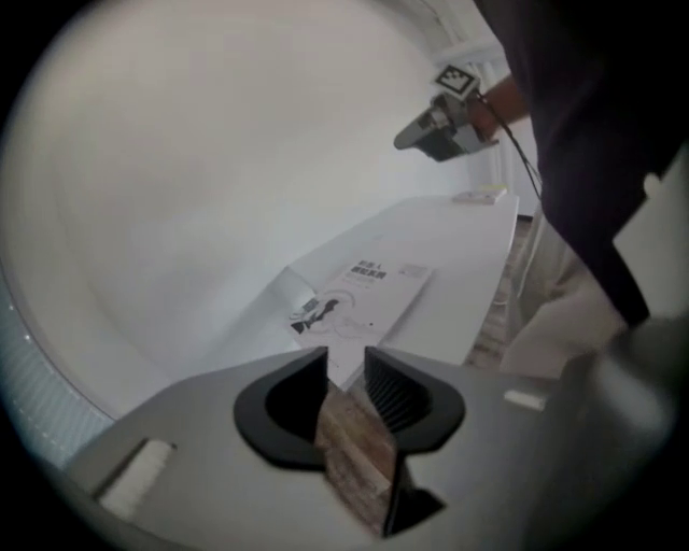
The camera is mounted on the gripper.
Estimate the distance from the camera to the spot at pixel (x=243, y=305). (Unit: meters) Reply in plain English.
The depth at the spot at pixel (x=243, y=305) is 0.548 m.
Give the depth of the spot at pixel (x=272, y=310) relative to the camera. (Unit: meters) Reply in plain English.
From where the picture was taken, the spot at pixel (x=272, y=310) is about 0.627 m away.
For this image, is the spot at pixel (x=272, y=238) less than 0.4 m away from the camera? Write 1 for yes and 0 for no.
0
